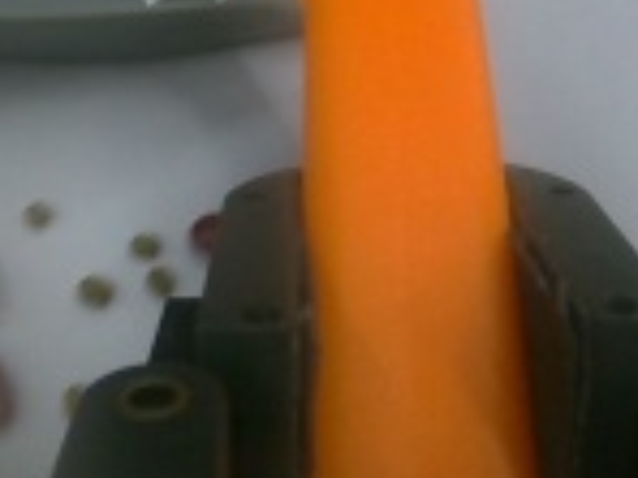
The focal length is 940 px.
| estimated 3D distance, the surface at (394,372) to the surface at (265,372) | 14 millimetres |
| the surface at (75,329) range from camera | 158 millimetres |
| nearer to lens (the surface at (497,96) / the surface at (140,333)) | the surface at (140,333) |
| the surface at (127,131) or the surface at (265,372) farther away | the surface at (127,131) |
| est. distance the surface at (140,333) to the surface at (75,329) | 11 millimetres |
